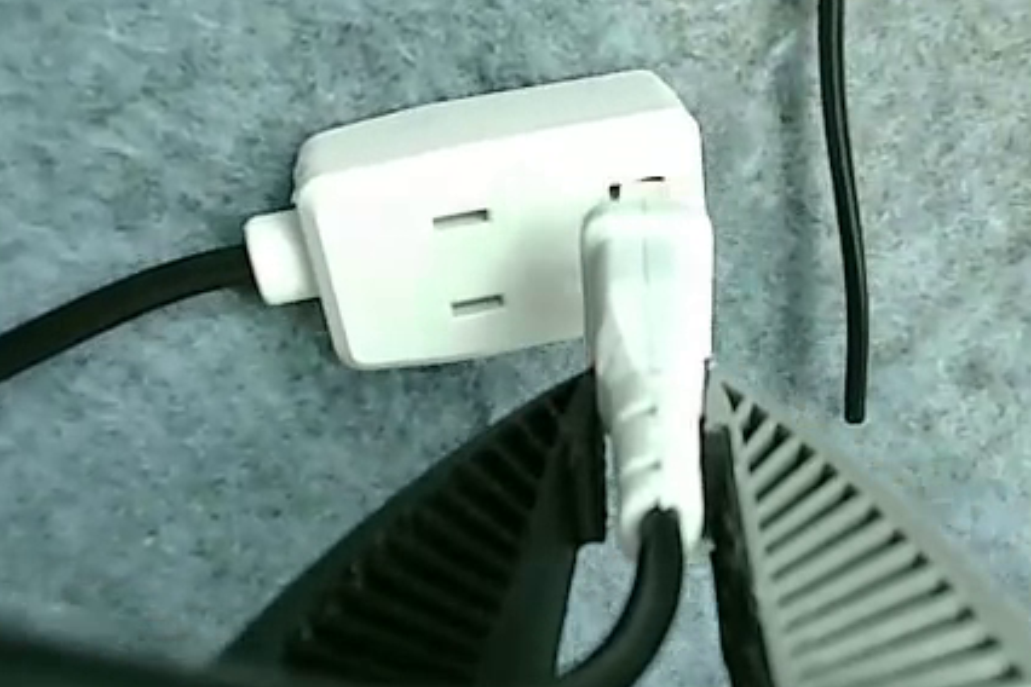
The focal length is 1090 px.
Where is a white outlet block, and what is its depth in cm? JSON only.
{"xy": [475, 223], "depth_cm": 13.3}
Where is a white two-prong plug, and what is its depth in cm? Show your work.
Pixel: (647, 306)
Edges: (647, 199), (647, 514)
Size in pixels = 514 - 199 = 315 px
Physical size: about 3.4 cm
Distance = focal length * physical size / size in pixels = 1090 * 3.4 / 315 = 11.8 cm
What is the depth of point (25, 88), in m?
0.130
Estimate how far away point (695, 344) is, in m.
0.117
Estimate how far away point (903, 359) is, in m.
0.184
